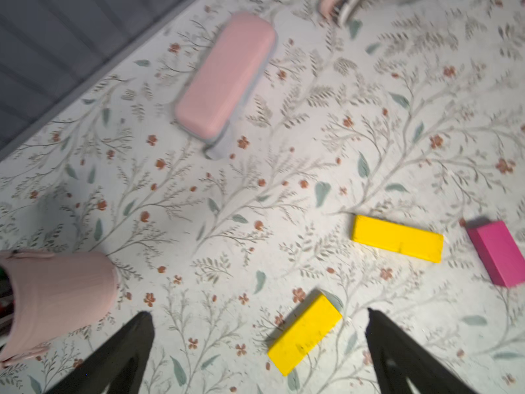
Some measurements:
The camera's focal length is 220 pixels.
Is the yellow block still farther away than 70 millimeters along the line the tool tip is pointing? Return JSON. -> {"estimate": true}
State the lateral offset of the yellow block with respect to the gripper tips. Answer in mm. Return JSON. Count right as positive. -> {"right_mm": 52}
